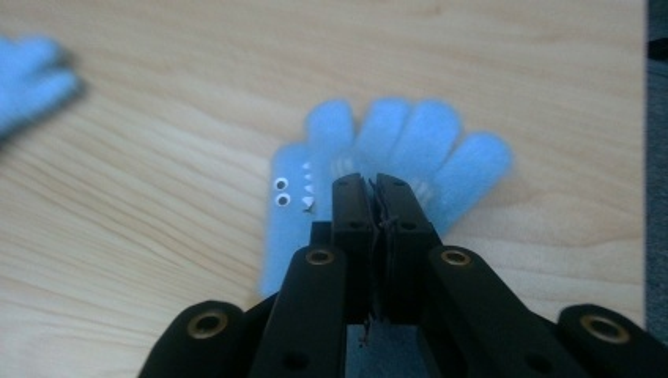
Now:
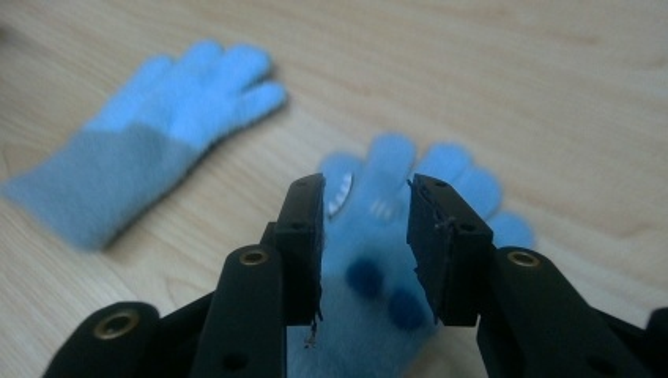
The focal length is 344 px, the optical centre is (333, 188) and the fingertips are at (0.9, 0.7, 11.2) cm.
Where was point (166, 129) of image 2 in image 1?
out of view
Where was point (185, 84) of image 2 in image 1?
out of view
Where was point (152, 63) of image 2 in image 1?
out of view
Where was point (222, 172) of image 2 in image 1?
[12, 171]
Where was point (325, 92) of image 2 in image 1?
[124, 74]
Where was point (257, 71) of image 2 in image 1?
[40, 60]
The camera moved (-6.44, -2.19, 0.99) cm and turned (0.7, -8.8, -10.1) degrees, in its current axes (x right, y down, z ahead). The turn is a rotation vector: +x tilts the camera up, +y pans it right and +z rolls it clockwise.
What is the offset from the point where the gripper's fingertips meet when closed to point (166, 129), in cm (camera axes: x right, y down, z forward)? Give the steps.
Match in image 1: out of view, so can't triangulate
Depth ≈ 16.1 cm
Right of the camera = (x - centre x) × depth / focal length = (166 - 333) × 16.1 / 344 = -7.8 cm
Down from the camera = (y - centre y) × depth / focal length = (129 - 188) × 16.1 / 344 = -2.8 cm
From the fingertips = (right, down, depth) - fingertips = (-7.8, -2.8, 16.1) - (0.9, 0.7, 11.2) = (-8.7, -3.5, 4.9) cm
If I closed now, would that point be between the fingertips? no
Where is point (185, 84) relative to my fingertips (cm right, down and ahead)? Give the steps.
Match in image 1: out of view, so can't triangulate
Depth ≈ 17.7 cm
Right of the camera = (x - centre x) × depth / focal length = (185 - 333) × 17.7 / 344 = -7.6 cm
Down from the camera = (y - centre y) × depth / focal length = (84 - 188) × 17.7 / 344 = -5.4 cm
From the fingertips = (right, down, depth) - fingertips = (-7.6, -5.4, 17.7) - (0.9, 0.7, 11.2) = (-8.5, -6.1, 6.5) cm
If I closed now, would that point be between the fingertips? no
